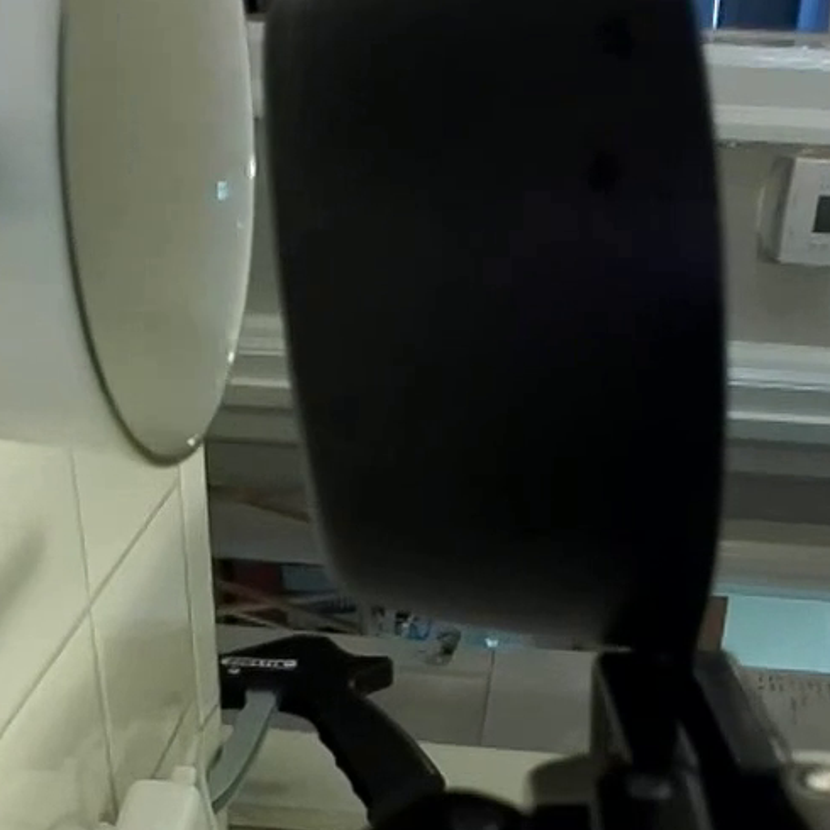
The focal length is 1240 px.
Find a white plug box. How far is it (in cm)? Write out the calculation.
Location: (815, 207)
Endpoints: (817, 151), (817, 265)
Span in the image = 265 - 151 = 114 px
Physical span ≈ 13.0 cm
Depth = focal length * physical span / span in the image = 1240 * 13.0 / 114 = 141.4 cm
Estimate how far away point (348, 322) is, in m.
0.122
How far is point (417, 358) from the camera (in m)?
0.121
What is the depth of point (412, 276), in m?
0.119
